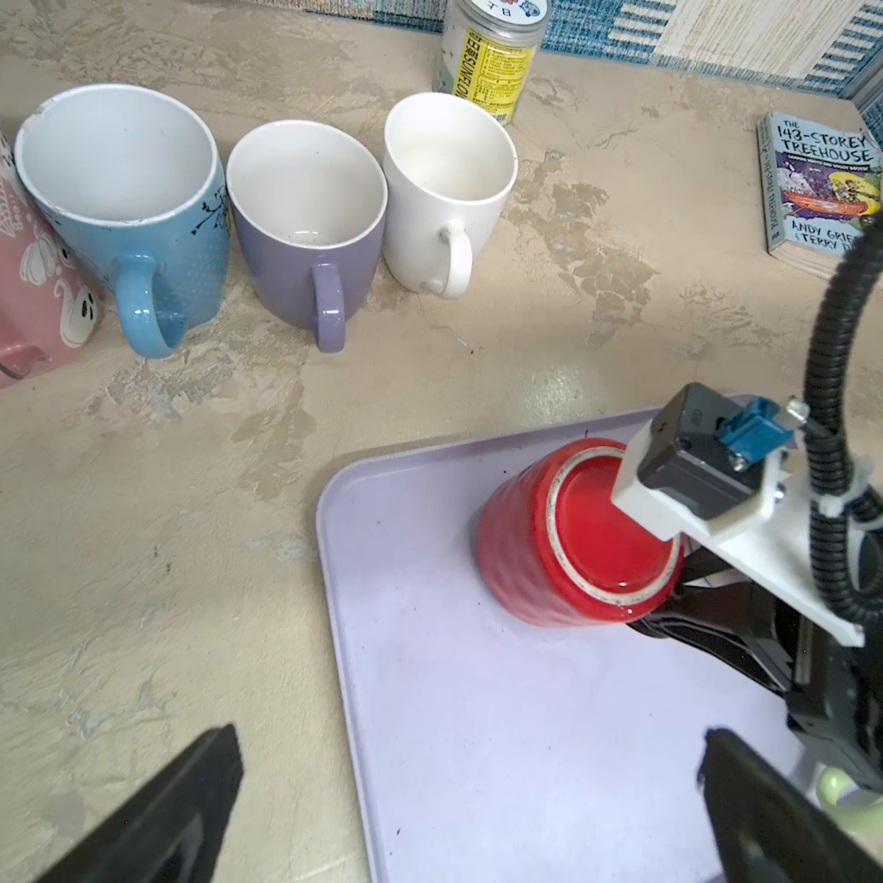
In the camera view, does sliding the lavender mug at pixel x=305, y=179 toward the white mug at pixel x=452, y=157 mean moving it right or left? Answer in JSON. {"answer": "right"}
If the white mug at pixel x=452, y=157 and the lavender mug at pixel x=305, y=179 exchange spots in this image, where does the lavender mug at pixel x=305, y=179 sit relative to the white mug at pixel x=452, y=157, right or left? Answer in JSON. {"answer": "right"}
